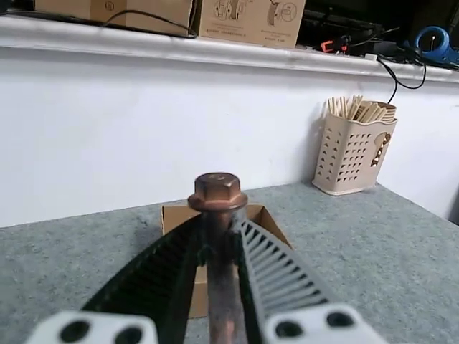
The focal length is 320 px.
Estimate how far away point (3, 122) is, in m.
0.406
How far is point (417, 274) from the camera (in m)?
0.463
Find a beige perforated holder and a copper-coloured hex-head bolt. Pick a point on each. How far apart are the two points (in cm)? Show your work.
Beige perforated holder: pixel (354, 146), depth ≈ 63.8 cm
Copper-coloured hex-head bolt: pixel (217, 190), depth ≈ 10.9 cm
Gap in the image plane ≈ 25.6 cm
Depth gap = 63.8 − 10.9 = 52.9 cm
Total distance = √(gap in the image plane² + depth gap²) = √(25.6² + 52.9²) = 58.8 cm
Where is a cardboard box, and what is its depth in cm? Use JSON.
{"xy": [174, 216], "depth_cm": 46.0}
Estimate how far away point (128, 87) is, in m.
0.463
